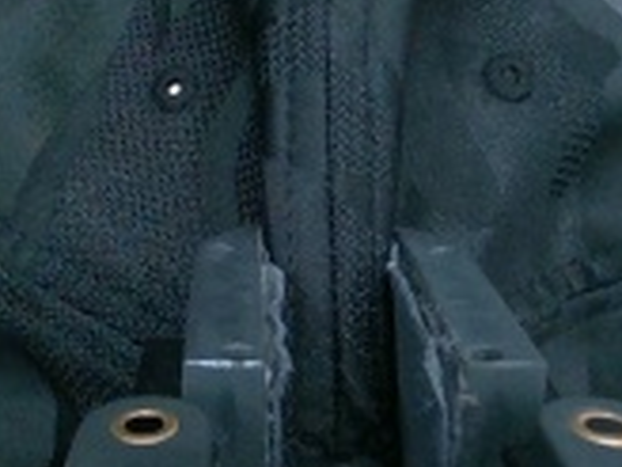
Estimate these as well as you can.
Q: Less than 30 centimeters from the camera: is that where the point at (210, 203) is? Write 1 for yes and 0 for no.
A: 1
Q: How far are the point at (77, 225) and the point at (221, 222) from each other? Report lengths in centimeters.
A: Roughly 2.1 centimeters.
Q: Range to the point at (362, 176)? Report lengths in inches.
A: Roughly 4.4 inches.
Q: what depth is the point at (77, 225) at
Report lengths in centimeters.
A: Roughly 11.7 centimeters.
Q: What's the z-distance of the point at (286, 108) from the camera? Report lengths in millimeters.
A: Roughly 112 millimeters.
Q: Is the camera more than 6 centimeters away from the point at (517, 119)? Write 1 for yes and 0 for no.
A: 1
